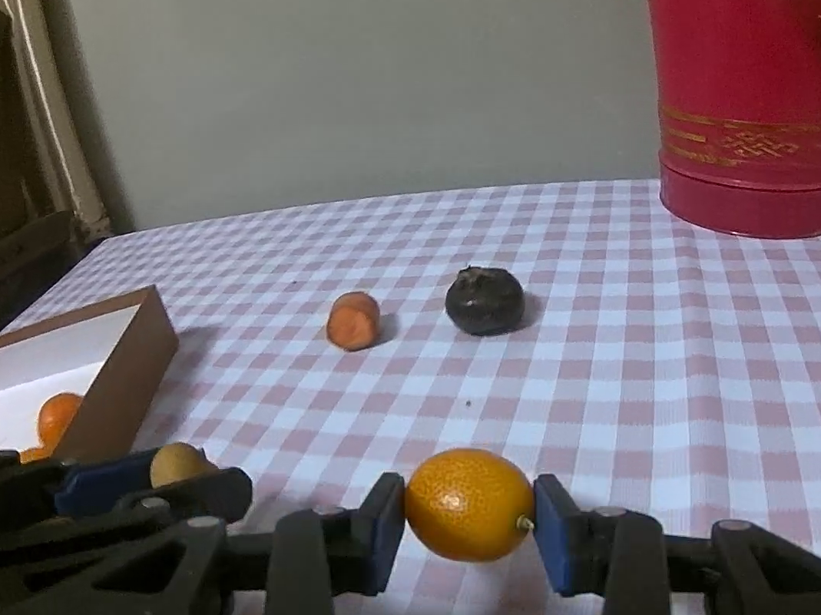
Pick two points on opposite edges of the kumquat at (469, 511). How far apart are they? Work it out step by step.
Real size ≈ 2.8 cm
Opposite edges: (469, 448), (469, 563)
Size in pixels = 563 - 448 = 115 px
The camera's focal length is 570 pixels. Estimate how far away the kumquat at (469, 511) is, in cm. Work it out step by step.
Depth = focal length · real size / size in pixels = 570 · 2.8 / 115 = 13.9 cm
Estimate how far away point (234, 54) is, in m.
0.518
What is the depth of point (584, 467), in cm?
21.2
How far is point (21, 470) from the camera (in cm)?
14.1
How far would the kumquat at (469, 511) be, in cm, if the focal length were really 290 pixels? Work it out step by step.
Depth = focal length · real size / size in pixels = 290 · 2.8 / 115 = 7.1 cm
